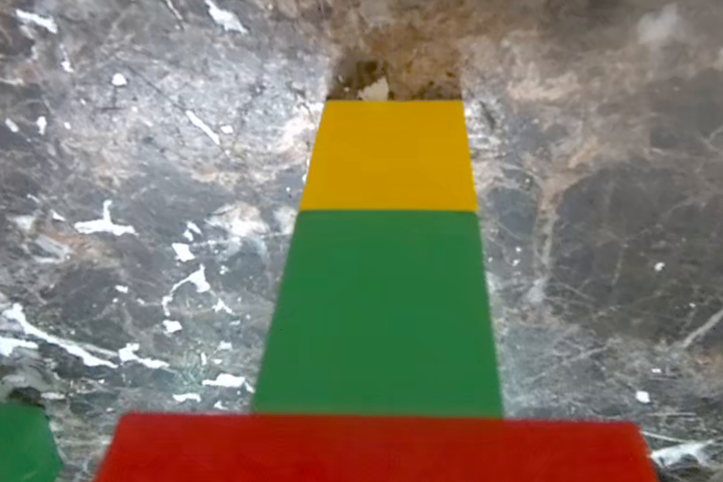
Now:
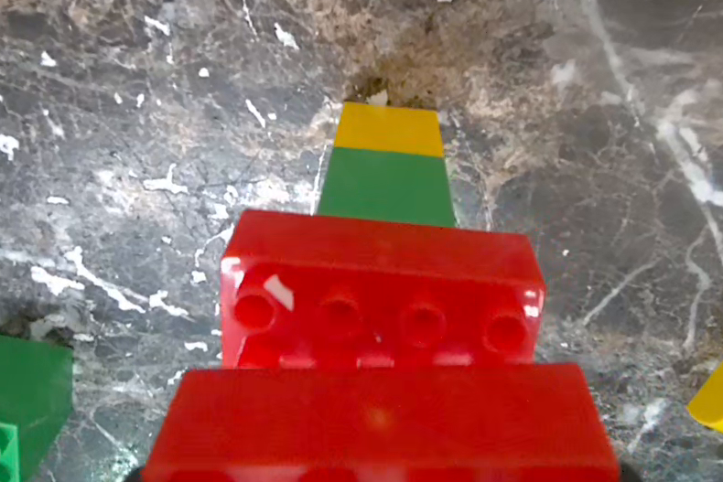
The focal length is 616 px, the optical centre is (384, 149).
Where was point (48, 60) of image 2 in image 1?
out of view
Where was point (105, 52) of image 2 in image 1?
out of view
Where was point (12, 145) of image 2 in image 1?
out of view
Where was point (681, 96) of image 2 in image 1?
out of view
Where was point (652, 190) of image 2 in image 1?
out of view
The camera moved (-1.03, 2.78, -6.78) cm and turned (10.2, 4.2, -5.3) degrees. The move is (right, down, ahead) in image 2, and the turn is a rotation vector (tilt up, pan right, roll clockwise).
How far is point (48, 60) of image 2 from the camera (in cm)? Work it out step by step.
Same point in image 1: out of view, so can't triangulate
Depth by eye ≈ 20.4 cm
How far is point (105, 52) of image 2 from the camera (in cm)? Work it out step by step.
Same point in image 1: out of view, so can't triangulate
Depth by eye ≈ 20.3 cm
